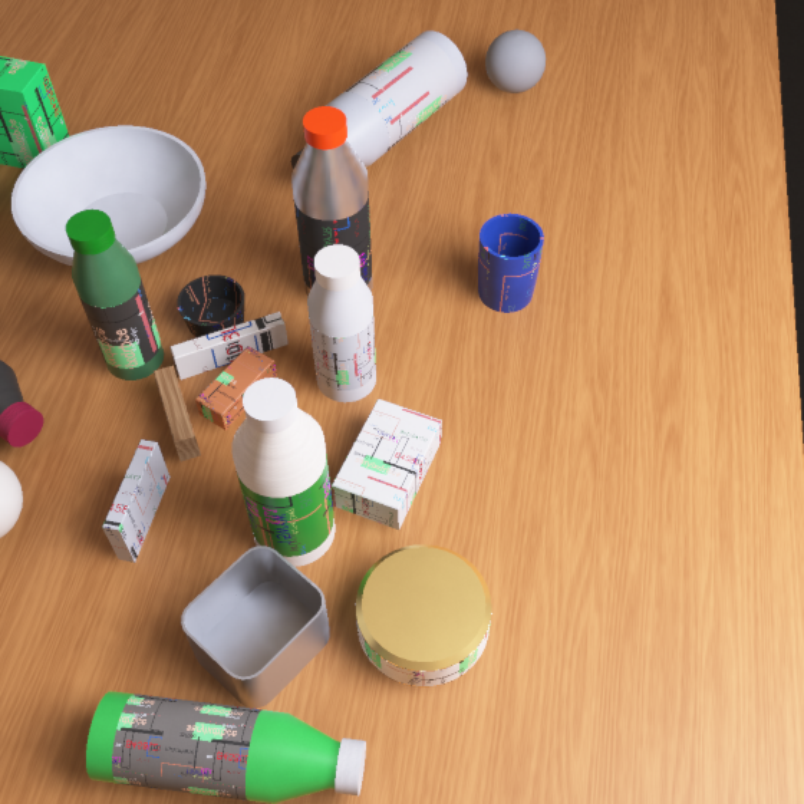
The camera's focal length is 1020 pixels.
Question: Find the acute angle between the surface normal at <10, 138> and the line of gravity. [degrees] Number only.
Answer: 90

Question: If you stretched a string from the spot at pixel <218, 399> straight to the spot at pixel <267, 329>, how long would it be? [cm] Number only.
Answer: 7.0

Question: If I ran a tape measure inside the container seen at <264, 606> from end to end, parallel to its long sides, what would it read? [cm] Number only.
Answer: 7.1

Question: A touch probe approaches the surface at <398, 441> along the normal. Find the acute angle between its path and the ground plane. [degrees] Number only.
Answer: 90

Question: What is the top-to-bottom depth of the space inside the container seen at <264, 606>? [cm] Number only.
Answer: 4.7

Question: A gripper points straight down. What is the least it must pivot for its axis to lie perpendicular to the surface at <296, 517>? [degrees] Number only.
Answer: 90

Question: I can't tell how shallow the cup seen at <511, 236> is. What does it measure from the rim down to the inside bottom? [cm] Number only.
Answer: 6.0

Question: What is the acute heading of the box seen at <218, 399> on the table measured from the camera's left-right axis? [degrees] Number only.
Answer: 56

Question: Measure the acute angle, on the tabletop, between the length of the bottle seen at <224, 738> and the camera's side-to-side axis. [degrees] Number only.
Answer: 7

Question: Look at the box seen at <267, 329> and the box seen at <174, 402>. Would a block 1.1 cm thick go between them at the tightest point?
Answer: Nope.

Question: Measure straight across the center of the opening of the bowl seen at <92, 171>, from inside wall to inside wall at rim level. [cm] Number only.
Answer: 15.1

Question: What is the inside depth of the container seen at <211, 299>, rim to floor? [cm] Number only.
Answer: 2.2

